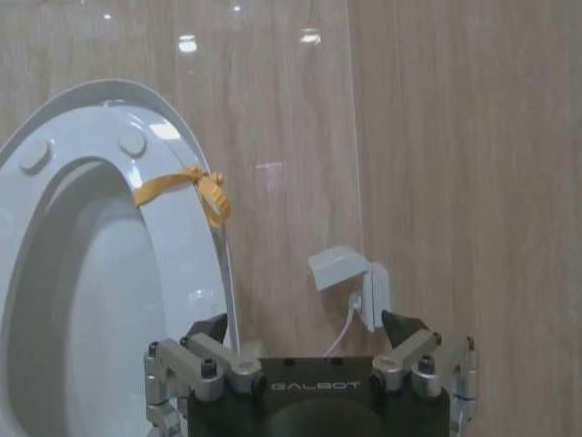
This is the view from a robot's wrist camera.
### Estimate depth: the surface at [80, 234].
About 48.0cm from the camera.

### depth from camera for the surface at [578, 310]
Roughly 27.6cm from the viewpoint.

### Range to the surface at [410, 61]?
55.1cm from the camera.

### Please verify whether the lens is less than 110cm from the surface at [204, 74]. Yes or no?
Yes.

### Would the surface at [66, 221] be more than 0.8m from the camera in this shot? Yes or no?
No.

